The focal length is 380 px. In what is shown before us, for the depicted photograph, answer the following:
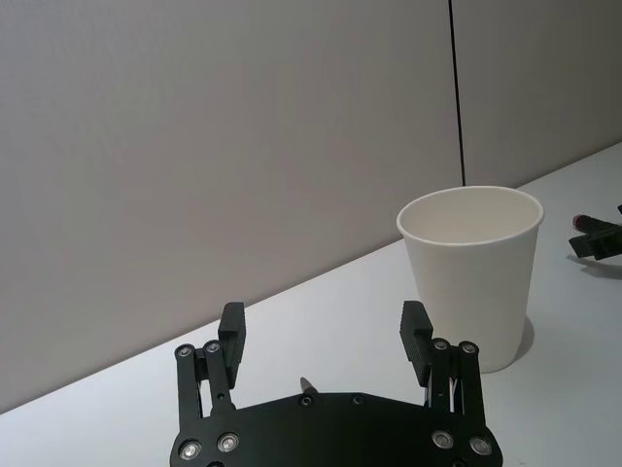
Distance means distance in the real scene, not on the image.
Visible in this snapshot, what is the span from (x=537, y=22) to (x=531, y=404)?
1.450 ft

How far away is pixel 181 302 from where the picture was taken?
39.5 cm

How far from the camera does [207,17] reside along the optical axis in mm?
320

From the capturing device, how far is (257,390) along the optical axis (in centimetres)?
30.7

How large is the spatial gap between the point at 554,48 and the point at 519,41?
62 mm

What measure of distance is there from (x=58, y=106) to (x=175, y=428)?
26.9 centimetres

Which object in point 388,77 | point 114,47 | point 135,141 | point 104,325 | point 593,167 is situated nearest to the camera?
point 114,47

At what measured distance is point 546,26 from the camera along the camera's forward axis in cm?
46.1

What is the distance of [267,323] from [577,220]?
1.061 ft

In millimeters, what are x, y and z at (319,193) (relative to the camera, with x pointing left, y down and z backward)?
(-10, -46, -416)

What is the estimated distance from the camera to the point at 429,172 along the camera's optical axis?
465 millimetres

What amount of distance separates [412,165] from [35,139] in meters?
0.372

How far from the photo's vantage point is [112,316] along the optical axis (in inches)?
14.61

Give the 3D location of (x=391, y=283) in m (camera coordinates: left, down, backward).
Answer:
(-0.084, 0.050, -0.395)

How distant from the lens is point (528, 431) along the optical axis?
0.225 metres

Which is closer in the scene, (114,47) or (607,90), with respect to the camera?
(114,47)

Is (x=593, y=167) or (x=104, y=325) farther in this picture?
(x=593, y=167)

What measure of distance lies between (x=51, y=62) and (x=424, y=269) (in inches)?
12.36

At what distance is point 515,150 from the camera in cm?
50.9

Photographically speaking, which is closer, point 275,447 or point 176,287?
point 275,447

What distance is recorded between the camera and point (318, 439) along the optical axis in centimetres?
10.3

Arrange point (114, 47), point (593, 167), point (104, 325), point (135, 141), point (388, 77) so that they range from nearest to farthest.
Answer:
point (114, 47)
point (135, 141)
point (104, 325)
point (388, 77)
point (593, 167)

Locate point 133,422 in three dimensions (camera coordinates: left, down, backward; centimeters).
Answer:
(14.3, 15.2, -30.8)
